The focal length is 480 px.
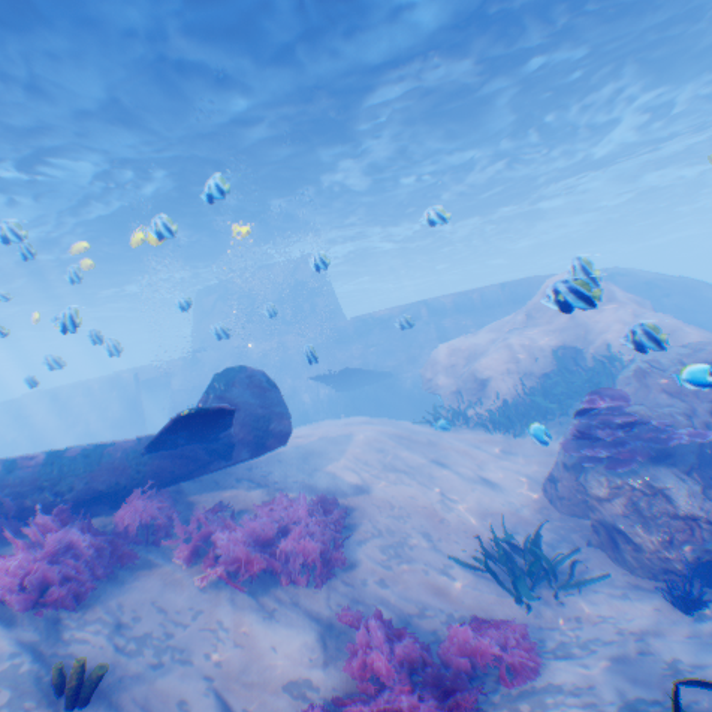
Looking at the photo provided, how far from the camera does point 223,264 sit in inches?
1352

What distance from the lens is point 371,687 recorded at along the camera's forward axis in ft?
19.5

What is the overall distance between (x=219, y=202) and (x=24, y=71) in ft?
37.7

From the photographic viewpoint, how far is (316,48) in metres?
12.6

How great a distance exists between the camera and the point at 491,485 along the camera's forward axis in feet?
36.9

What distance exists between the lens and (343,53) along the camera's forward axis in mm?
13048

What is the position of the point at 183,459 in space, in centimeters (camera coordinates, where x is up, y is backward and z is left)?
(-190, -875, 322)

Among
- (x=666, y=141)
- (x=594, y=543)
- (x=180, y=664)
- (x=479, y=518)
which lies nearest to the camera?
(x=180, y=664)

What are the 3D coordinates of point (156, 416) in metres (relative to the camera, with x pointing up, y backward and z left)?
(-4.46, -35.01, 15.06)

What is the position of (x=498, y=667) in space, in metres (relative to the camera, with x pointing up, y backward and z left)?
(-3.77, -6.34, -1.70)

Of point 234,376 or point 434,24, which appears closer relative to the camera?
point 234,376

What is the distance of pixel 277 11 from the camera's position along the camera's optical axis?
10910 mm

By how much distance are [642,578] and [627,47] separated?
1627 cm

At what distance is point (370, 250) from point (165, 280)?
654 inches

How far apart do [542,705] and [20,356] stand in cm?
7923

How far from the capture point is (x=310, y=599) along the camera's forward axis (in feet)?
24.8

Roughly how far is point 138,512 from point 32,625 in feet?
7.41

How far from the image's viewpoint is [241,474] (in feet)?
32.8

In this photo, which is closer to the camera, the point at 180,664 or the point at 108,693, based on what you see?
the point at 108,693

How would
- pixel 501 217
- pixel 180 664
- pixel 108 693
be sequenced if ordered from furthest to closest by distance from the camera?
1. pixel 501 217
2. pixel 180 664
3. pixel 108 693

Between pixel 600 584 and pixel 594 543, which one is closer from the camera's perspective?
pixel 600 584

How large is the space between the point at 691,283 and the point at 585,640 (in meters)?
22.3

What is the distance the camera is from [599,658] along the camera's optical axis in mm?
6293
